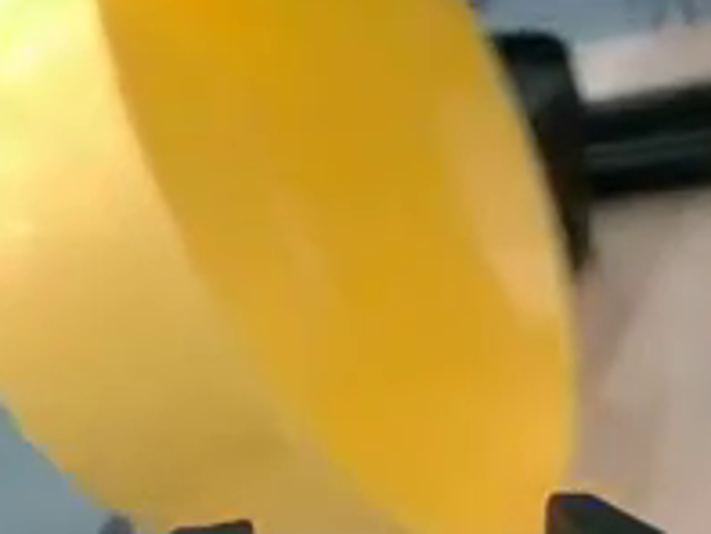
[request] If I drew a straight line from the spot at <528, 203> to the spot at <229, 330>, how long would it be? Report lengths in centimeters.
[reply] 11.4 cm
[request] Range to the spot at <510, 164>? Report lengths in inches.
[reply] 9.0 in
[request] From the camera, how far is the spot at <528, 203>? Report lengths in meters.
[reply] 0.228 m
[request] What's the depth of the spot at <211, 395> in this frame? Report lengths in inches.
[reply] 5.1 in
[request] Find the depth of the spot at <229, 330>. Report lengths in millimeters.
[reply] 126 mm
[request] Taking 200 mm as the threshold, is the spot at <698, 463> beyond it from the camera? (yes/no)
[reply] yes
